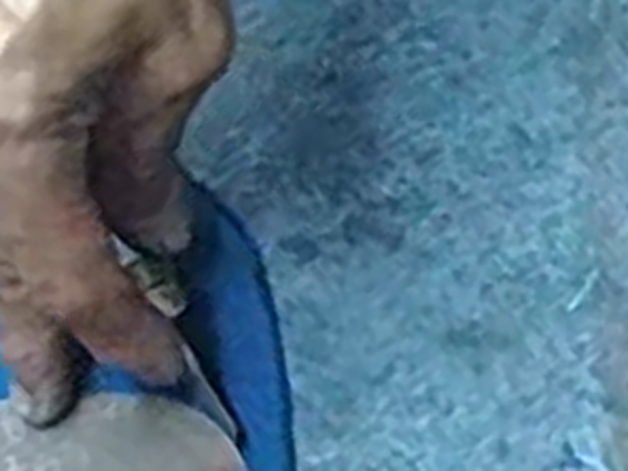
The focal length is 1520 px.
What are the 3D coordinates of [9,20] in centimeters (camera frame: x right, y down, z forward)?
(-5.8, -4.1, 29.9)

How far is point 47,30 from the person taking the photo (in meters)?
0.30

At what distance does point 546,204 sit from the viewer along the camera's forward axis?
403 mm

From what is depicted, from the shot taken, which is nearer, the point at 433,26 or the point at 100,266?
the point at 100,266

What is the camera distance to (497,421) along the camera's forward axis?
14.87 inches

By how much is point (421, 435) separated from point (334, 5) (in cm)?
12.7

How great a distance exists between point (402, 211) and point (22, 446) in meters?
0.12

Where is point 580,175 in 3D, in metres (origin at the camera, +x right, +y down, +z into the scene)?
(0.071, -0.016, 0.405)

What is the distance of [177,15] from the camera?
314 mm

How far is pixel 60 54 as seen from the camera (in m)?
0.30

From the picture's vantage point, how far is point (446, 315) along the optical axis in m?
0.39

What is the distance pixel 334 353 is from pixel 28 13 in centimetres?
12.9

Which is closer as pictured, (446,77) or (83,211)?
(83,211)

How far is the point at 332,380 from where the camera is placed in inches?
15.14

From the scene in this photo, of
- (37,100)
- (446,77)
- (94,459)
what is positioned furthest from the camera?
(446,77)

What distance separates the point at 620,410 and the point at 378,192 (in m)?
0.09

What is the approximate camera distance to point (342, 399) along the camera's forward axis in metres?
0.38

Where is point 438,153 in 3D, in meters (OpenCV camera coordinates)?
(0.034, -0.022, 0.410)

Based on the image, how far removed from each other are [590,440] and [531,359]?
0.084ft

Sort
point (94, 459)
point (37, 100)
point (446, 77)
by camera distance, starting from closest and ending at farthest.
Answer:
point (37, 100), point (94, 459), point (446, 77)

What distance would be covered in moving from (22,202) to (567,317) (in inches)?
5.88

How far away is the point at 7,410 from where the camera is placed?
1.239ft
